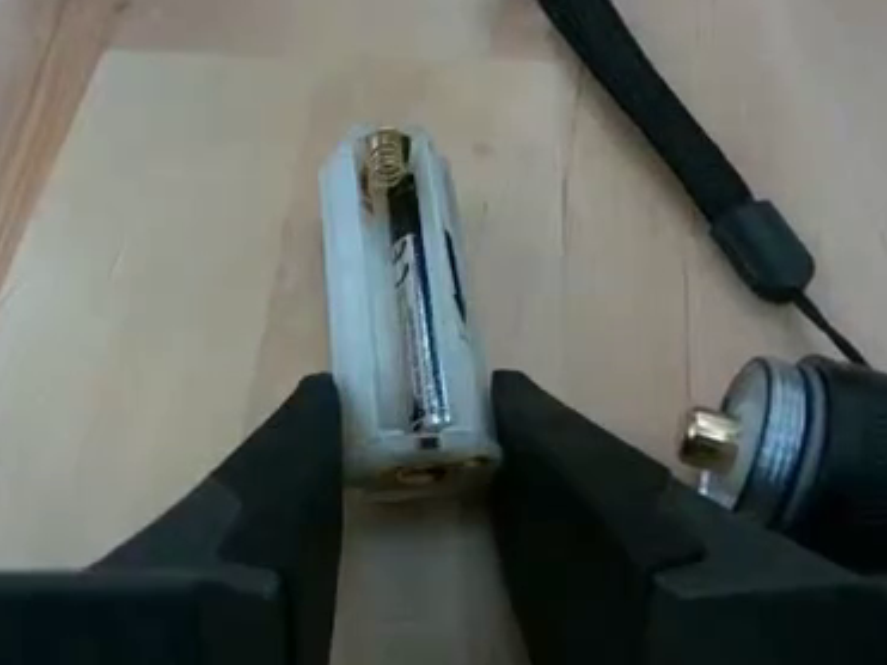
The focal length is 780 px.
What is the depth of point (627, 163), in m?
0.135
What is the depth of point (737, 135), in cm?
13.7
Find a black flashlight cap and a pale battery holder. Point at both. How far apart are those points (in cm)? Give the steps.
Black flashlight cap: pixel (873, 470), depth ≈ 8.5 cm
Pale battery holder: pixel (410, 314), depth ≈ 10.4 cm
Gap across the image ≈ 5.2 cm
Depth gap = 10.4 − 8.5 = 1.9 cm
Straight-line distance = √(gap across the image² + depth gap²) = √(5.2² + 1.9²) = 5.5 cm
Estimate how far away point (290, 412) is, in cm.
9.1
